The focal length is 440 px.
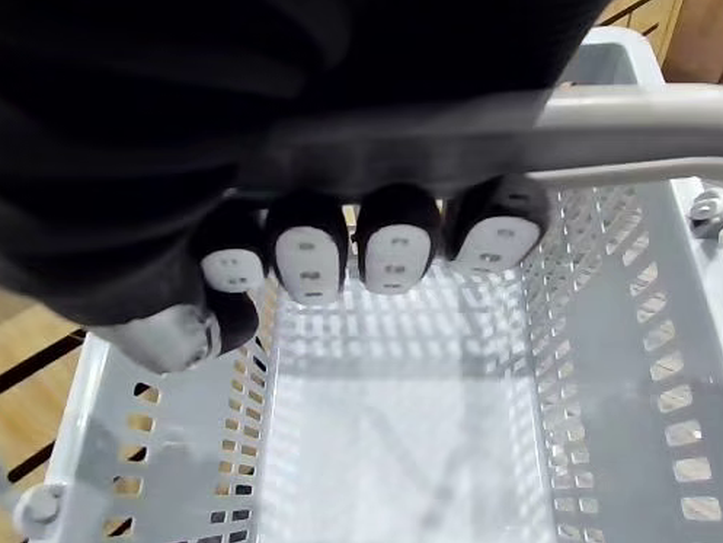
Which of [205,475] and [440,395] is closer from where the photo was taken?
[205,475]

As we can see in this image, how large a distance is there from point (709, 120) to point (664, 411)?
0.155 meters

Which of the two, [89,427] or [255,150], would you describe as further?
[89,427]

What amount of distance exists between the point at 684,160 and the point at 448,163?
0.036 meters

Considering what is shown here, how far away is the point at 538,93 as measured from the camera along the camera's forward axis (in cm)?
7.2

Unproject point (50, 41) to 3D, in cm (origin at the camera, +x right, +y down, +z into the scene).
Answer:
(-2.9, -2.1, 4.0)

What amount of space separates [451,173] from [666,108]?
3.1cm

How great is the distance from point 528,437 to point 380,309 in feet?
0.492

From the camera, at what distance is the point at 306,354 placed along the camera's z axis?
0.369 m

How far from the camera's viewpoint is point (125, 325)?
73 millimetres

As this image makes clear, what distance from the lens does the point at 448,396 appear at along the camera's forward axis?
34.9 centimetres

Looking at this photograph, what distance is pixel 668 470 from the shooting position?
0.180 metres

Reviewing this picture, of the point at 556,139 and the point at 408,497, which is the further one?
the point at 408,497

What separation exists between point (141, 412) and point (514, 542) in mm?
262

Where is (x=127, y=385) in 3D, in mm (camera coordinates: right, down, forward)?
(-104, 50, 182)

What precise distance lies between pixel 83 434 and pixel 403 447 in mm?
237

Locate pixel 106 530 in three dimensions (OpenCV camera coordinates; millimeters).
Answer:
(-104, 107, 163)

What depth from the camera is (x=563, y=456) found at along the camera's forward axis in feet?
0.961

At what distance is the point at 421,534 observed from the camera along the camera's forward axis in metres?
0.304

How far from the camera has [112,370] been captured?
0.174 meters

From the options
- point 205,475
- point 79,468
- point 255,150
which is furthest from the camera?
point 205,475

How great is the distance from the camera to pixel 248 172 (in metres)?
0.077

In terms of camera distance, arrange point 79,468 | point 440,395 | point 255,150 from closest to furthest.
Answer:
point 255,150, point 79,468, point 440,395
